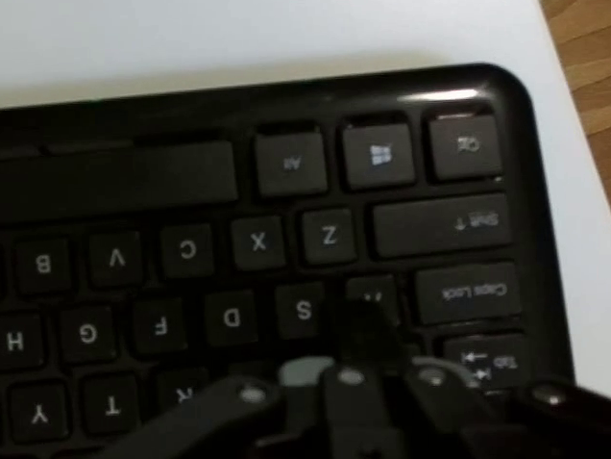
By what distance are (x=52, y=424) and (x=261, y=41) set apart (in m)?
0.122

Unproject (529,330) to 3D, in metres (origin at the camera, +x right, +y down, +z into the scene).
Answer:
(0.059, 0.027, 0.197)

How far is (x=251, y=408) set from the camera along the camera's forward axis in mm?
114

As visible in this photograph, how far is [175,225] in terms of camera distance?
0.185 metres

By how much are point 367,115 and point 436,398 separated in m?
0.096

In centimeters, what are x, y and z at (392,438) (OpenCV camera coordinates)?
(1.2, 3.0, 10.2)

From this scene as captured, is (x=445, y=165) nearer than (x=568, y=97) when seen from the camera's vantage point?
Yes

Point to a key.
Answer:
(372, 289)

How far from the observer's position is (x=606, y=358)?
21.9 centimetres

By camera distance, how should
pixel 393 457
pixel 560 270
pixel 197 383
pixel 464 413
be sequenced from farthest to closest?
pixel 560 270 → pixel 197 383 → pixel 464 413 → pixel 393 457

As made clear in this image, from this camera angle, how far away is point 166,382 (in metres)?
0.179

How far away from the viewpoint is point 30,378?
0.578ft

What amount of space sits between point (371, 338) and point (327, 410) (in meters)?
0.035

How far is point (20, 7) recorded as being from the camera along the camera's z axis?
7.84 inches

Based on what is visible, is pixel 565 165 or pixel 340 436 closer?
pixel 340 436

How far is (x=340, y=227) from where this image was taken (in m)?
0.190

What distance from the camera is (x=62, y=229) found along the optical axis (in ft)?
0.597

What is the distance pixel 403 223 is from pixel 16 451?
0.119 meters
